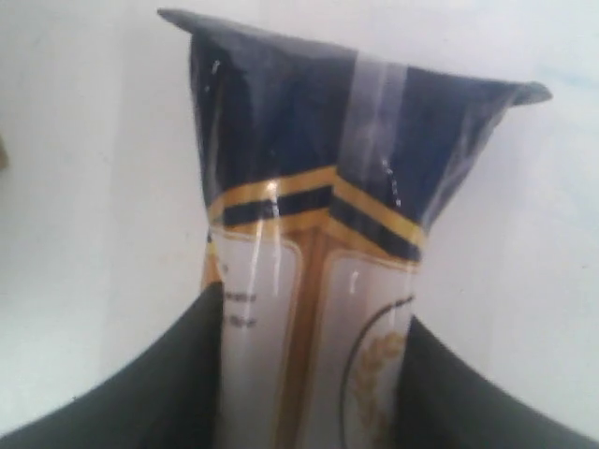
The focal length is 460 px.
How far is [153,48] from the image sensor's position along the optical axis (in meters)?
0.14

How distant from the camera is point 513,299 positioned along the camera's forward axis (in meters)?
0.13

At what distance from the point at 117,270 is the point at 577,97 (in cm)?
13.8

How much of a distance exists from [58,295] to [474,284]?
0.393 ft

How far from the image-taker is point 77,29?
0.463ft

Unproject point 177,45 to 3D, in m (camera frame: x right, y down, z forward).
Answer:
(-0.036, -0.047, 0.138)

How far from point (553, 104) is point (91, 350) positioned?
14.8 cm

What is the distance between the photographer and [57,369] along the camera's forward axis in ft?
0.45

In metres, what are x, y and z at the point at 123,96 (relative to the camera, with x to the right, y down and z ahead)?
(-0.052, -0.032, 0.139)

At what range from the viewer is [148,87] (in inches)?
5.44

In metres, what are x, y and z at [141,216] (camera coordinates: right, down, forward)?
(-0.046, 0.004, 0.137)

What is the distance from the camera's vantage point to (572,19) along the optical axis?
127mm

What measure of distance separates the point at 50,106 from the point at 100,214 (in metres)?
0.04

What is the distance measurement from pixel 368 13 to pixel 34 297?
0.422ft

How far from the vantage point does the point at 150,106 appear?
0.453 feet

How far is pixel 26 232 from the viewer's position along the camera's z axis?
14.0 centimetres

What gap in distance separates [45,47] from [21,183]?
4.2 cm

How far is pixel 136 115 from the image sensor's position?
138mm
